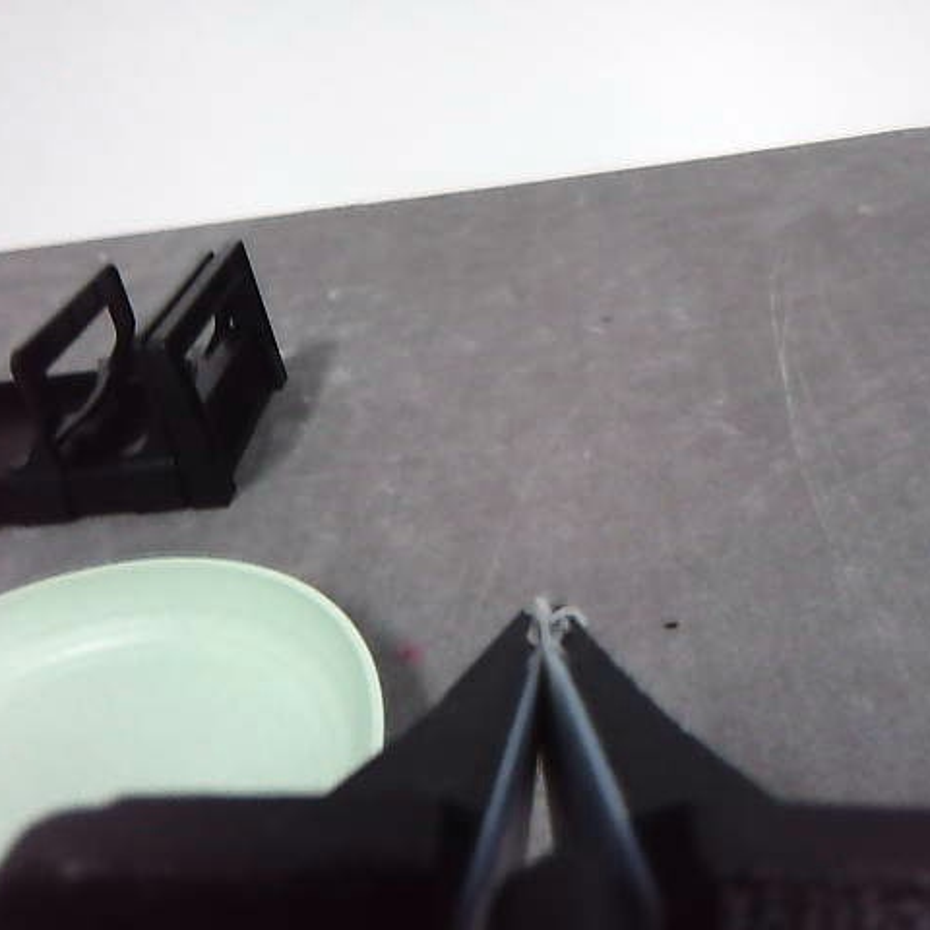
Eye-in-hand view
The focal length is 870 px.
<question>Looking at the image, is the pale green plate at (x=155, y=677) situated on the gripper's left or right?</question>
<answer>left</answer>
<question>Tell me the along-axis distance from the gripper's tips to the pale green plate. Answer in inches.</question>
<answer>5.4 inches</answer>
